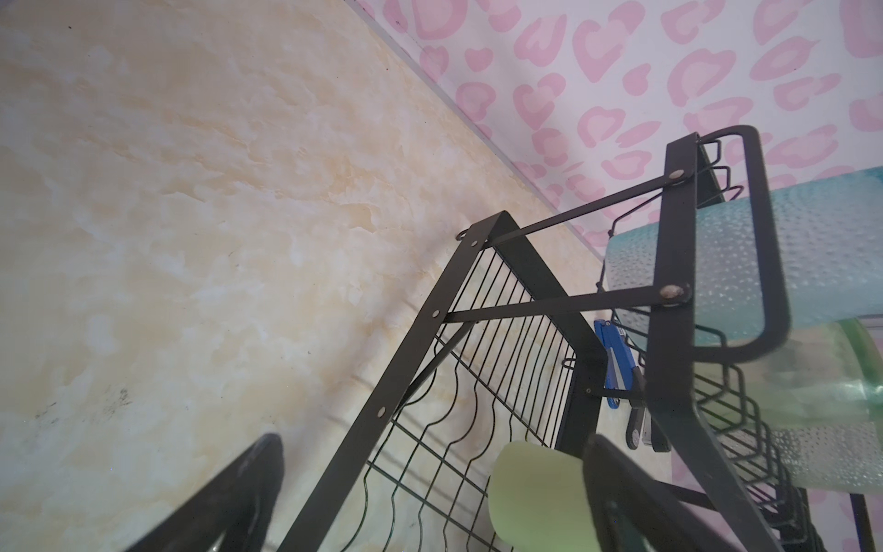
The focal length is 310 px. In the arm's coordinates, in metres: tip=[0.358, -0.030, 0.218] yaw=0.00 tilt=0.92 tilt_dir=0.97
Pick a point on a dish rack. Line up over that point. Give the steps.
Dish rack: pixel (495, 374)
Where the gripper would land: (274, 396)
Error right in the image ≈ 0.262 m
Error up in the image ≈ 0.010 m
Image right, in the arm's axes = (cos(yaw), sin(yaw)) = (cos(0.00), sin(0.00)) = (1.000, 0.000)
Image up, in the arm's axes = (-sin(yaw), cos(yaw)) = (0.000, 1.000)
Move = error right × image right + error up × image up = 0.262 × (1.000, 0.000) + 0.010 × (0.000, 1.000) = (0.262, 0.010) m
Target = tip + move = (0.358, -0.030) + (0.262, 0.010) = (0.620, -0.020) m
Distance to move = √(0.262² + 0.010²) = 0.262 m
Lined up before the move (within 0.02 m)? 0.262 ≥ 0.02, so no
